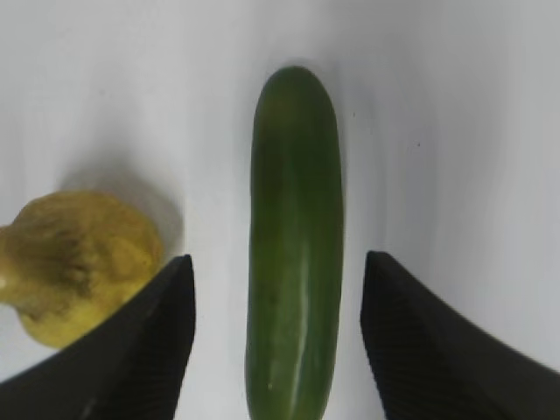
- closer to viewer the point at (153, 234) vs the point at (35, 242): the point at (35, 242)
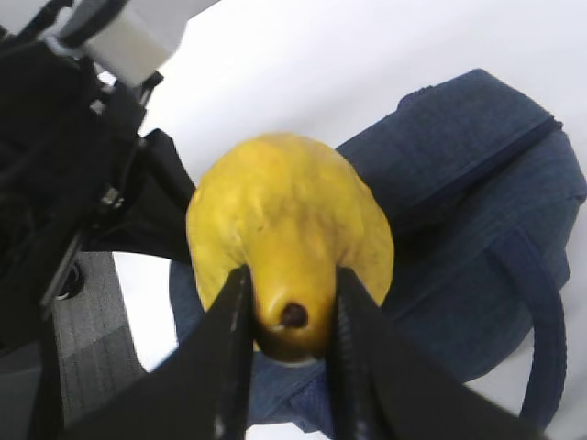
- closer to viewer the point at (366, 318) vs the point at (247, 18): the point at (366, 318)
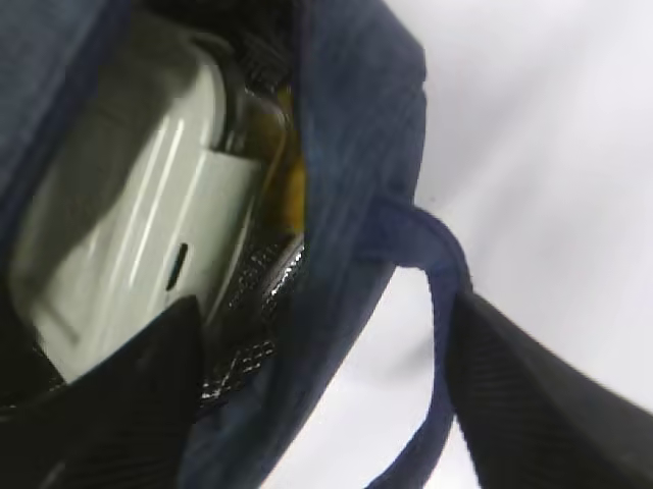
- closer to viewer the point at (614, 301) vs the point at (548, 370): the point at (548, 370)
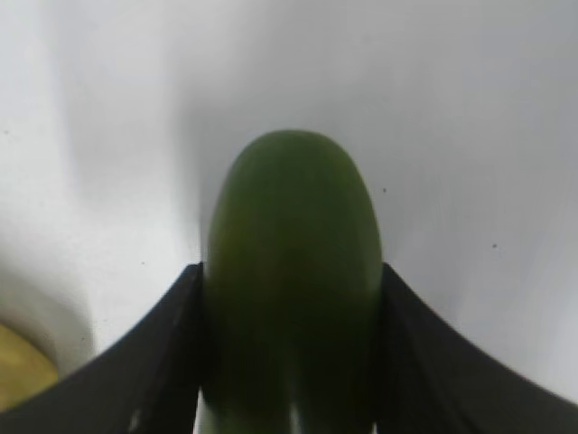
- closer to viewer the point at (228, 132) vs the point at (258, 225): the point at (258, 225)
